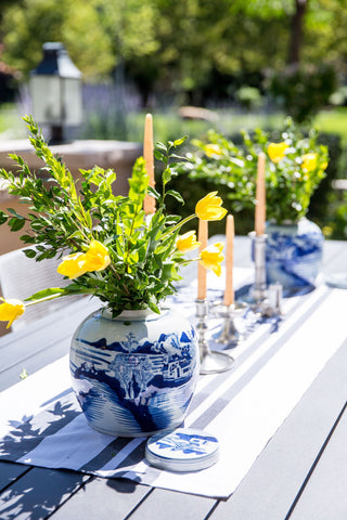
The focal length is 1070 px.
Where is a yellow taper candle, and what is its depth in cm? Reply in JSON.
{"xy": [149, 163], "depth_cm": 214.9}
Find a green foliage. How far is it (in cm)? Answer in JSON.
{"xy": [244, 170], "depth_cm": 301.0}
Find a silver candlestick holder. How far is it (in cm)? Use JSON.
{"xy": [205, 351], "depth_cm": 244.5}
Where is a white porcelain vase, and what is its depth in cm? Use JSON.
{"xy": [135, 371], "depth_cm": 198.5}
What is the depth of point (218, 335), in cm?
265.6
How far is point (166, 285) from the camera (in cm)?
201.7
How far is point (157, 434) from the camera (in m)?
2.031
